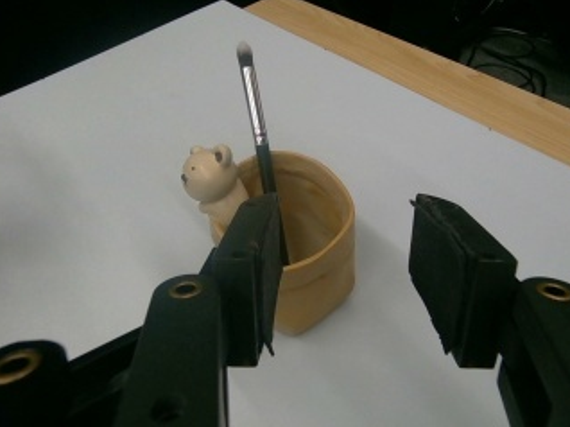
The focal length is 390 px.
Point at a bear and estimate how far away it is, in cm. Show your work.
Position in the image: (212, 182)
Opposite edges: (188, 195), (237, 176)
Size in pixels = sqrt((237 - 188)^2 + (195 - 176)^2) = 53 px
Physical size: about 2.4 cm
Depth = focal length * physical size / size in pixels = 390 * 2.4 / 53 = 17.7 cm
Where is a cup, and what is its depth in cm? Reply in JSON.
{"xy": [318, 209], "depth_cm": 23.2}
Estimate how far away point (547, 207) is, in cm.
27.2
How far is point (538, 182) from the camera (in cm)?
28.6
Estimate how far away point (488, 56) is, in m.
1.60
